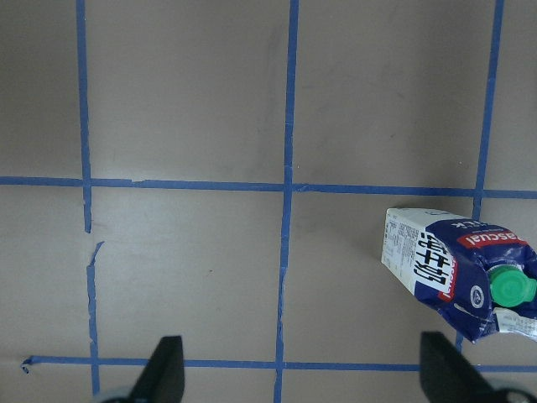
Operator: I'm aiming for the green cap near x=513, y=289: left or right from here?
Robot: Right
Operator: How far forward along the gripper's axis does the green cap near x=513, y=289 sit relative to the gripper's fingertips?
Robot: ~14 centimeters
